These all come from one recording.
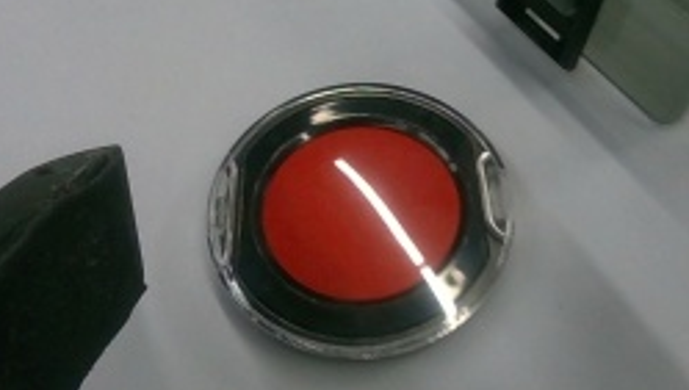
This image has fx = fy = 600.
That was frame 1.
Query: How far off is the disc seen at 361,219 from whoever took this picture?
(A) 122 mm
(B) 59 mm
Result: A
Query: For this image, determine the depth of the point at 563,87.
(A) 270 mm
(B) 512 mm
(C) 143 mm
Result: C
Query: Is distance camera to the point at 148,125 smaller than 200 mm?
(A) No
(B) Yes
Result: B
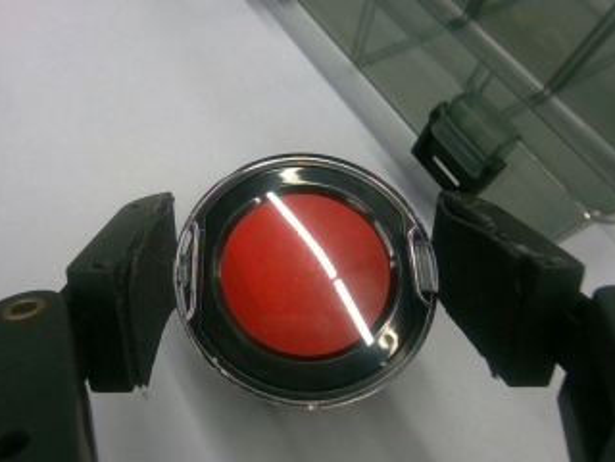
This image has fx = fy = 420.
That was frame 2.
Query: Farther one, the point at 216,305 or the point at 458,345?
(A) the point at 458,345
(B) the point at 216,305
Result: A
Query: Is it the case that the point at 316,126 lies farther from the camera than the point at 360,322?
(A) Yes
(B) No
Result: A
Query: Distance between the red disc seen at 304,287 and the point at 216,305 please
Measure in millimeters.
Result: 19 mm
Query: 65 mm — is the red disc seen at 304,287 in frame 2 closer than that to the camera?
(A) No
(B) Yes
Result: A
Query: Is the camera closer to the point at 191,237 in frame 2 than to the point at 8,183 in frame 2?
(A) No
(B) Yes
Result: B
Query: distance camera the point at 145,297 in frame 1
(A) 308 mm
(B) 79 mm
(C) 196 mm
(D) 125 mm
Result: D
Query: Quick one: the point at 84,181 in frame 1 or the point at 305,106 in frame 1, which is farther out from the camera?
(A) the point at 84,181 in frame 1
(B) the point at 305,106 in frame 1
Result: B
